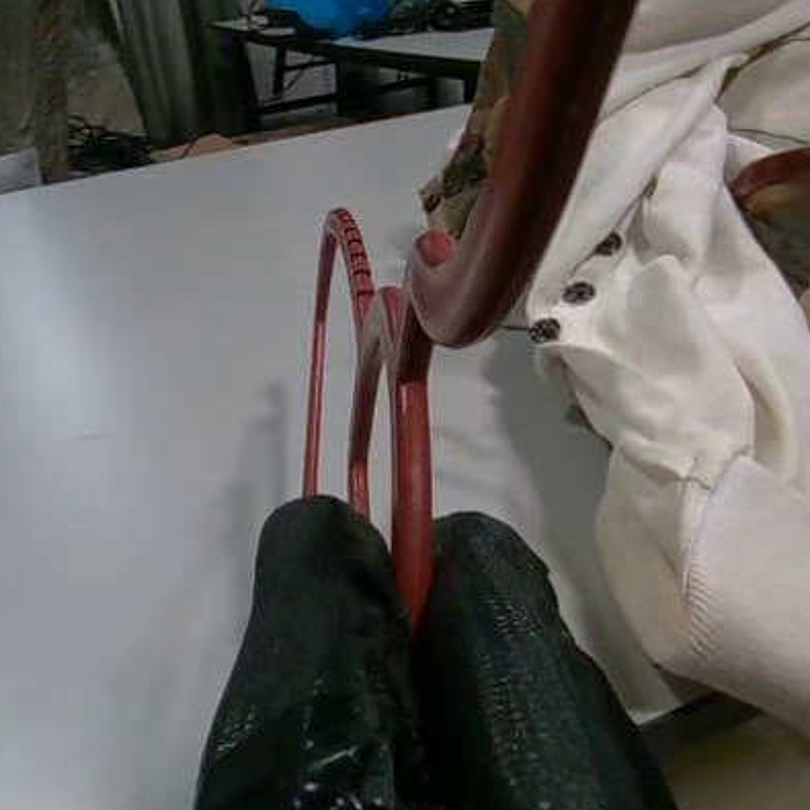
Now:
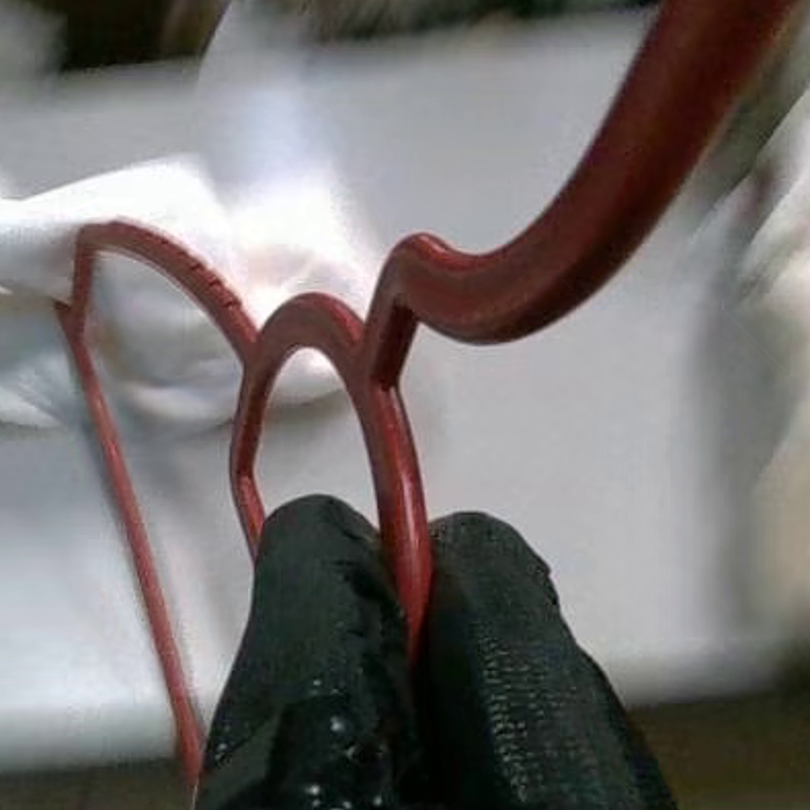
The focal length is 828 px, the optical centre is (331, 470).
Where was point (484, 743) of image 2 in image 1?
on the gripper
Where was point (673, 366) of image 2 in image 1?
[482, 435]
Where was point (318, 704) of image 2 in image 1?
on the gripper
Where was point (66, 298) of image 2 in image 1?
moved
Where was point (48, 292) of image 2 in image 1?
moved
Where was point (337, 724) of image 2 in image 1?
on the gripper
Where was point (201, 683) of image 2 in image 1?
out of view
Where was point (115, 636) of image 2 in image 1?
out of view
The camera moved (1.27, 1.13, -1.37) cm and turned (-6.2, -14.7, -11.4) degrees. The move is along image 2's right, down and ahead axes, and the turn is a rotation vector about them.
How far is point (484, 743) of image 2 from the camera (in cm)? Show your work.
In image 1: it moves with the camera, so can't triangulate
Depth by eye ≈ 6.1 cm
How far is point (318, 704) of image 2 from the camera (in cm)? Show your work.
In image 1: it moves with the camera, so can't triangulate
Depth by eye ≈ 6.0 cm
